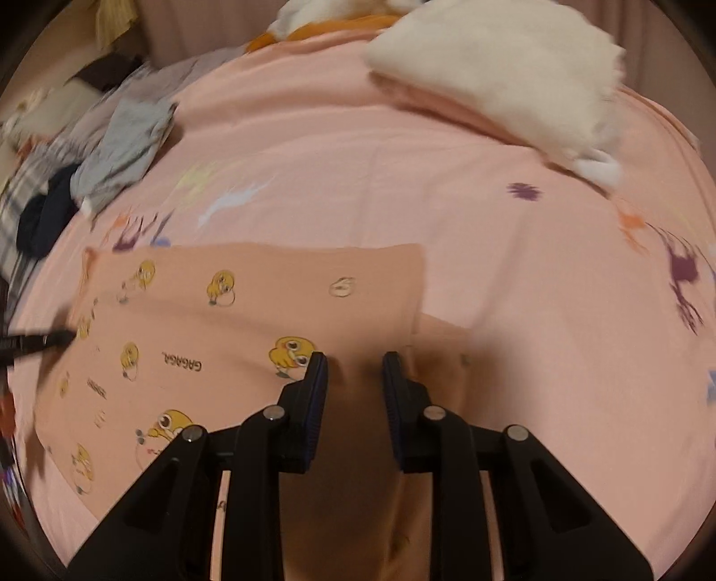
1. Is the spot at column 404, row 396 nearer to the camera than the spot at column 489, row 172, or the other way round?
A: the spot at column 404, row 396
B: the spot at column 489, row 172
A: the spot at column 404, row 396
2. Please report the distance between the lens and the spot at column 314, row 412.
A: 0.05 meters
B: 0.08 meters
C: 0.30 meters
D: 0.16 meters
B: 0.08 meters
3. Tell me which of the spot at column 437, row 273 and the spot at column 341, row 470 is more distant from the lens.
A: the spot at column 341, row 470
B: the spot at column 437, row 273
B: the spot at column 437, row 273
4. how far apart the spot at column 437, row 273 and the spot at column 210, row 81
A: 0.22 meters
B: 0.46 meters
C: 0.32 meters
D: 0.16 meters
B: 0.46 meters
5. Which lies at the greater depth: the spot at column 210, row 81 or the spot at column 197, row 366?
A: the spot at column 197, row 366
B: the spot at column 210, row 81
B: the spot at column 210, row 81
